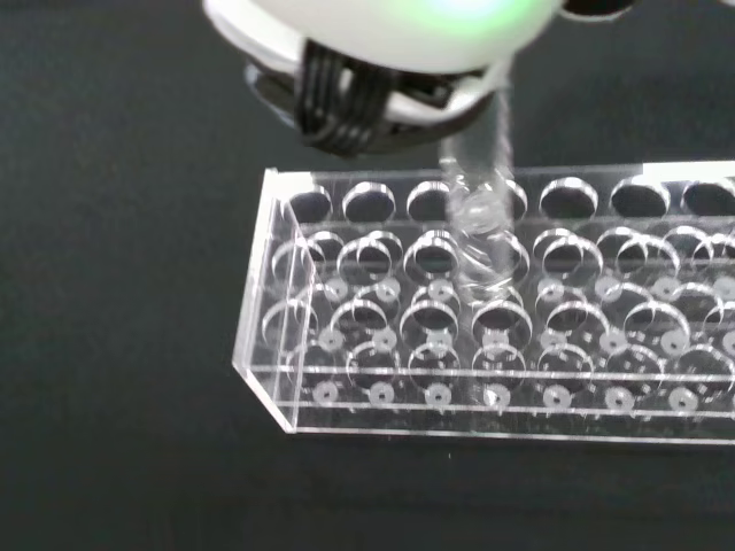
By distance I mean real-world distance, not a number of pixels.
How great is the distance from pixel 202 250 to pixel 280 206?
9.1 cm

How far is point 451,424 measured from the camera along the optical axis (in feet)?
0.946

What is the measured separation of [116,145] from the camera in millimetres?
387

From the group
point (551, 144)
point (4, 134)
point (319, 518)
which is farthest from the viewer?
point (4, 134)

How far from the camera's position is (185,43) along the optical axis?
1.374 feet

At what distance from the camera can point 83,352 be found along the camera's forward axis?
0.328 meters

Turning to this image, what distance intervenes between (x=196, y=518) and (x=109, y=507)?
3.8 cm

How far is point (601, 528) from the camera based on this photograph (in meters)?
0.264

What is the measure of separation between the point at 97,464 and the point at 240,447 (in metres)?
0.062

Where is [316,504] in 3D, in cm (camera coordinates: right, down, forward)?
(-2.2, 9.1, 28.2)

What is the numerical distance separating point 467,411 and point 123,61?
0.291 meters

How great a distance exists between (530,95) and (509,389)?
16.5 cm

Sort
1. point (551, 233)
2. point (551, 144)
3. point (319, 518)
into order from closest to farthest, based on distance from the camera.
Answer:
point (551, 233), point (319, 518), point (551, 144)

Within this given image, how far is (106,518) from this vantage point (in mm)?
290

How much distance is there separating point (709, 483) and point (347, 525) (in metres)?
0.138

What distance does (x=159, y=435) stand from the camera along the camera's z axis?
11.95 inches

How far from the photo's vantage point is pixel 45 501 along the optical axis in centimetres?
29.7

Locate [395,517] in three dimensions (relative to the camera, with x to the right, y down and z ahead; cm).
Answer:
(1.0, 9.4, 27.5)

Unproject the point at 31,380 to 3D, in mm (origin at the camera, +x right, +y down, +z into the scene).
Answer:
(-155, 48, 324)

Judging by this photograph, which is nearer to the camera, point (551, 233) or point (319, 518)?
point (551, 233)

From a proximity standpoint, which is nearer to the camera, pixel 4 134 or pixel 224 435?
pixel 224 435

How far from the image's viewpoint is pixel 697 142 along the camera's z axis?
340 mm

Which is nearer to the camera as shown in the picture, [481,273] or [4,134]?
[481,273]
